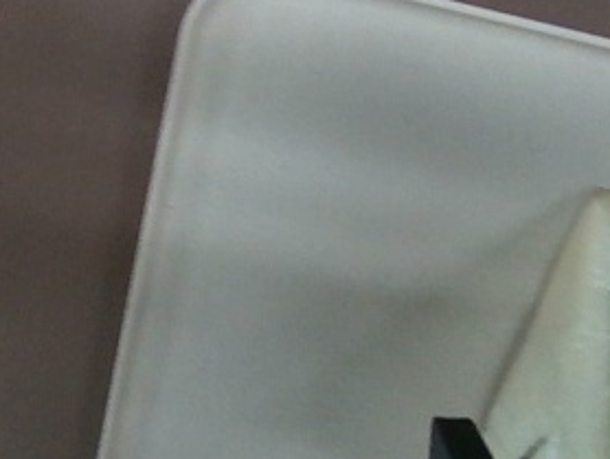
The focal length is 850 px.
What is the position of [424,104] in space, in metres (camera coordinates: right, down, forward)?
(0.044, -0.047, 0.317)

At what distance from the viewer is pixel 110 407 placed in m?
0.367

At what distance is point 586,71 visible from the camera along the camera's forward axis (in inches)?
12.20

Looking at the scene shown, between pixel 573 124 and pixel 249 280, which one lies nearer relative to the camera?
pixel 573 124

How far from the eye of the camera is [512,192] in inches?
12.91

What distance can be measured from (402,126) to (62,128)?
13.2 cm

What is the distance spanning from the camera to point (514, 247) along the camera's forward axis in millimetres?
336

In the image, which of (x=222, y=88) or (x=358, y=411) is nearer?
(x=222, y=88)

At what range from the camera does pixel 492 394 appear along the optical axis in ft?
1.180

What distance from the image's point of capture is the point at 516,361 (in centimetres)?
35.2

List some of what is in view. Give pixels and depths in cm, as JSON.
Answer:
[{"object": "tray", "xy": [356, 253], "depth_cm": 34.0}]

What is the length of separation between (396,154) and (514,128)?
44 millimetres

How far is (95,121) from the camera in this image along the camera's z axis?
0.327 meters

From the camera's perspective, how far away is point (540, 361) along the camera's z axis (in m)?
0.332

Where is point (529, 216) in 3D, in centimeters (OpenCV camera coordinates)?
(8.5, -0.6, 33.1)

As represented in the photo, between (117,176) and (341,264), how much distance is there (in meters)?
0.096

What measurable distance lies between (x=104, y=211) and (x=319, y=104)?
0.098 meters

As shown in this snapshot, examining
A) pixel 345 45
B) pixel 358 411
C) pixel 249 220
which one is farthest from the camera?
pixel 358 411
